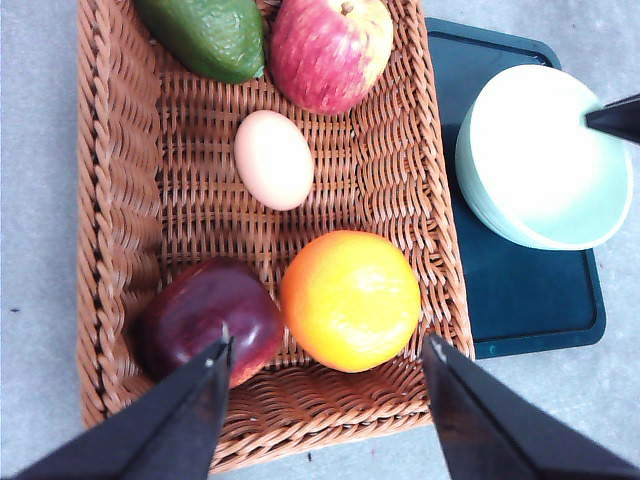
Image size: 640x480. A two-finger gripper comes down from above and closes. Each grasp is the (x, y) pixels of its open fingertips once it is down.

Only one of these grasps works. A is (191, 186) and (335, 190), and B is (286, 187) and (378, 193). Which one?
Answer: A

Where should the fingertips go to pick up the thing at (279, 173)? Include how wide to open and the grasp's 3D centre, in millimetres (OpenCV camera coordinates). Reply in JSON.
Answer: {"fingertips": [[212, 165], [316, 175]], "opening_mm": 65, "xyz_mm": [-41, -42, 279]}

